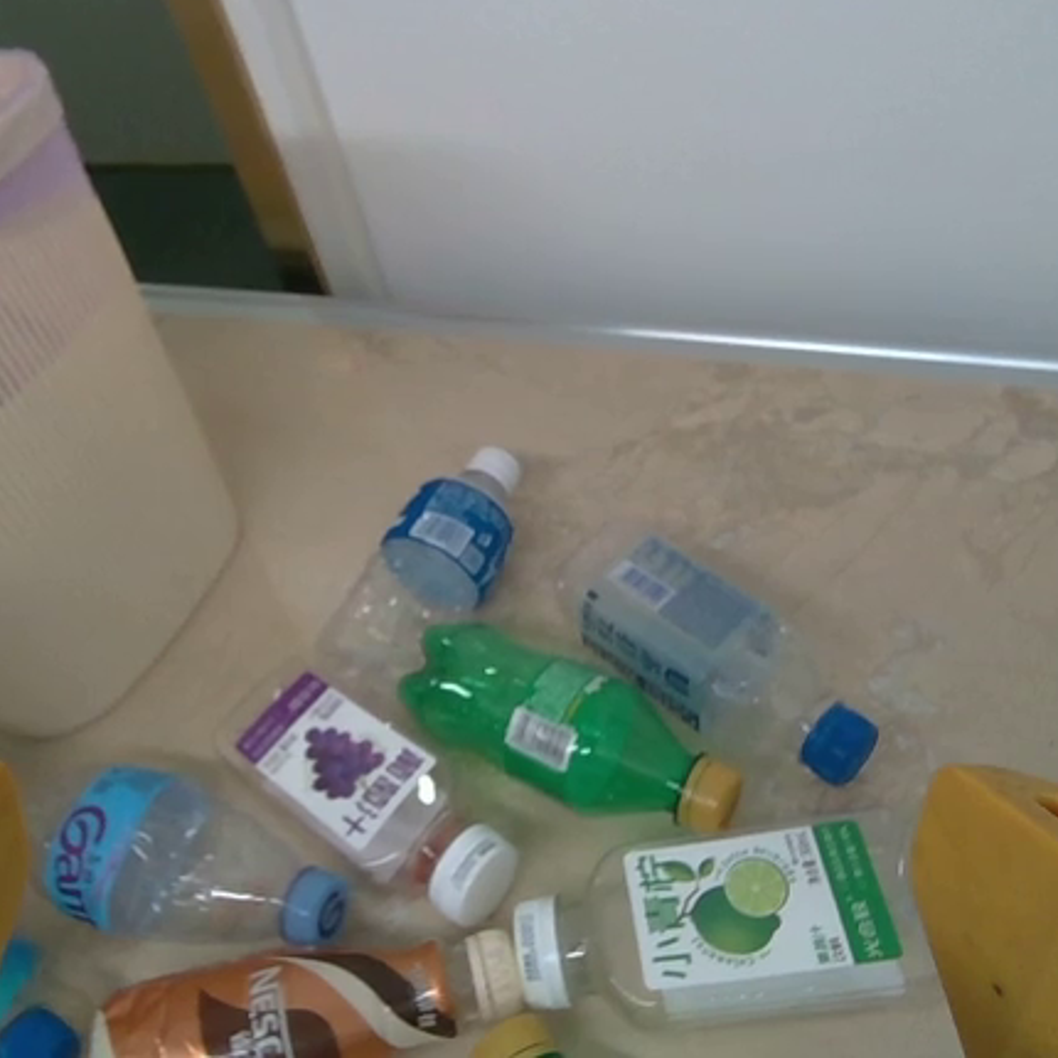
With pixel x growing to the right, is the x of the green bottle near (559, 724) minus the x of the blue cap near (840, 744) negative or positive?
Options: negative | positive
negative

Which way must the camera pan, right or left, for the blue cap near (840, 744) to arrive at the middle of the frame?
Options: left | right
right

After spinning the image a full circle, would the lime-labelled bottle near (786, 921) lie right or left of centre?
Options: left | right
right

Claim one: the green bottle near (559, 724) is longer than the blue cap near (840, 744). Claim two: the green bottle near (559, 724) is shorter than the blue cap near (840, 744). Which one can be rejected, claim one or claim two?
Options: claim one | claim two
claim two

To approach the yellow cap near (707, 800), should a gripper at the image's centre head right or left in the picture?
Options: left | right
right

